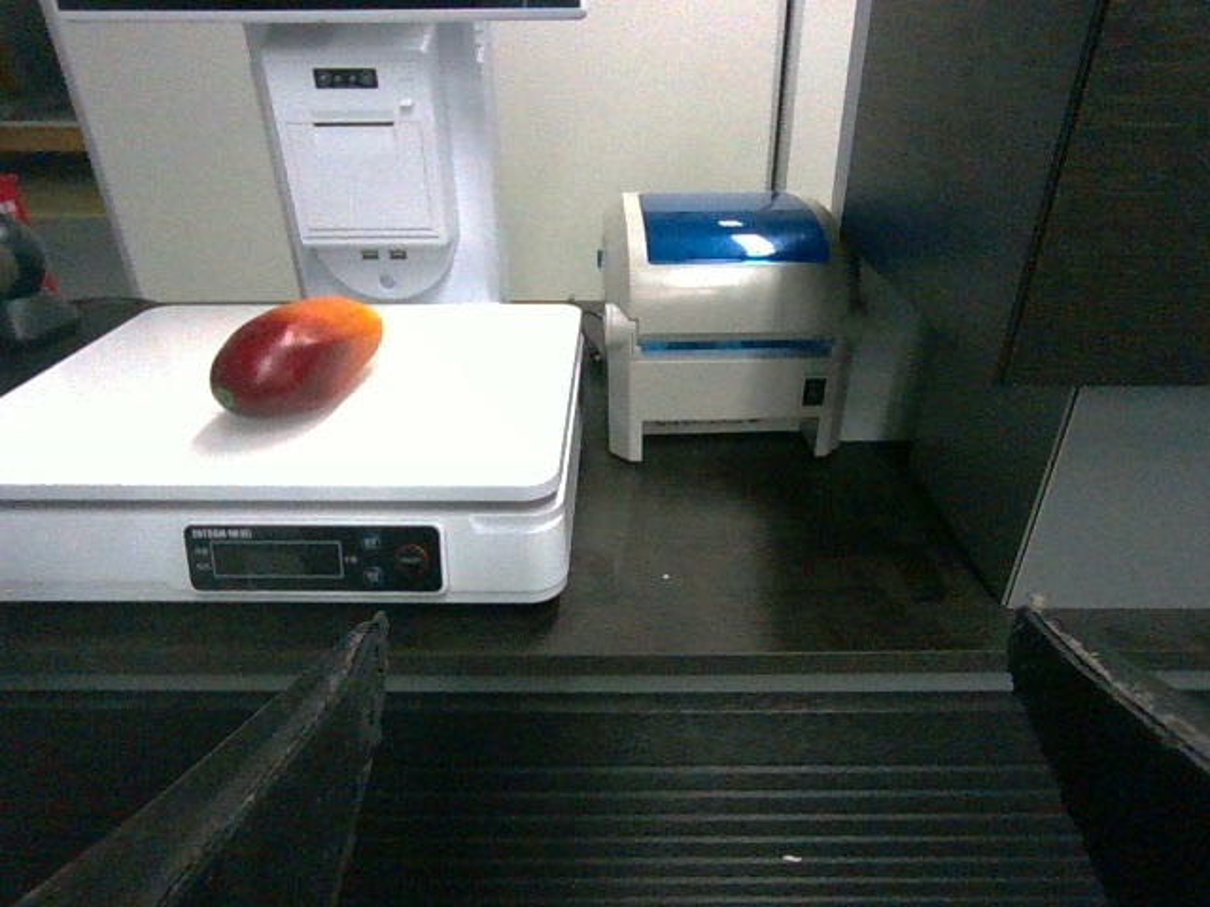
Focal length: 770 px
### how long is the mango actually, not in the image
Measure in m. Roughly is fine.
Approximately 0.09 meters

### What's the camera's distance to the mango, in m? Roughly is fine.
Approximately 0.41 meters

